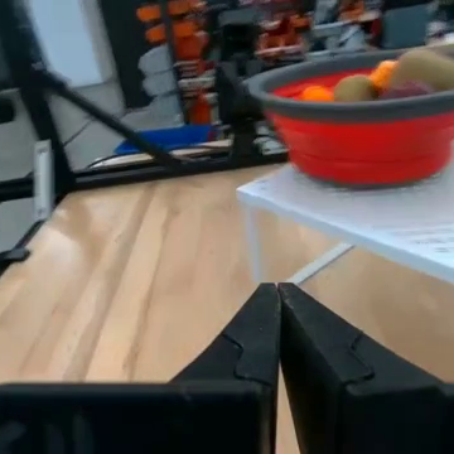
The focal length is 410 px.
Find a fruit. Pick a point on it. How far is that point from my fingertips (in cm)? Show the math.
Where the fingertips would meet: at (274, 297), depth: about 10.9 cm
Fruit: at (355, 87), depth: about 38.2 cm
Forward = object depth - fingertip depth = 38.2 - 10.9 = 27.3 cm
Right of the fingertips: about 10.2 cm
Down from the fingertips: about -15.1 cm
Straight-line distance = sqrt(forward^2 + right^2 + down^2) = sqrt(27.3^2 + 10.2^2 + (-15.1)^2) = 32.8 cm
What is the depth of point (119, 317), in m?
0.45
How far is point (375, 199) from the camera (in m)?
0.32
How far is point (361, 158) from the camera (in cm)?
30.3
